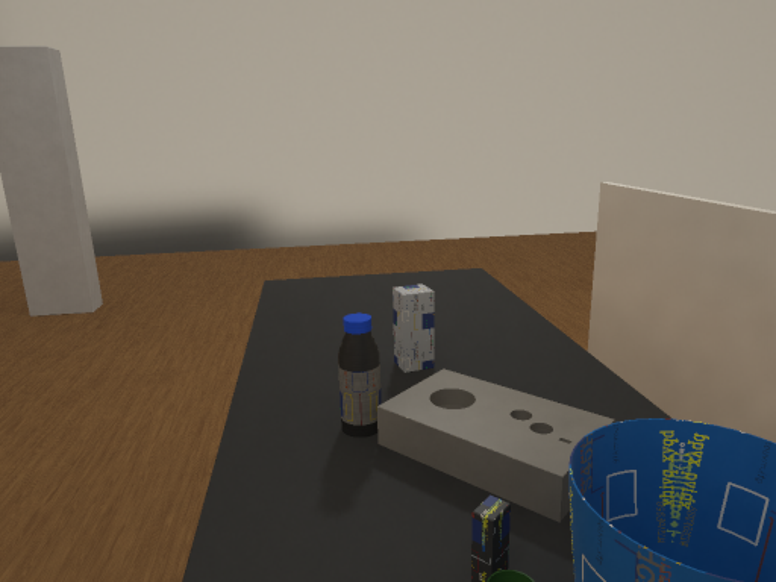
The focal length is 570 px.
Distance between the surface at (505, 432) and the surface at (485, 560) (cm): 15.3
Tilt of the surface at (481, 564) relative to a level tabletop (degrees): 90
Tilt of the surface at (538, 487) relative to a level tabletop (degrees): 90
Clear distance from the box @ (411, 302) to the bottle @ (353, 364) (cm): 13.0
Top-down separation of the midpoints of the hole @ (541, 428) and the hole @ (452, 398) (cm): 10.2
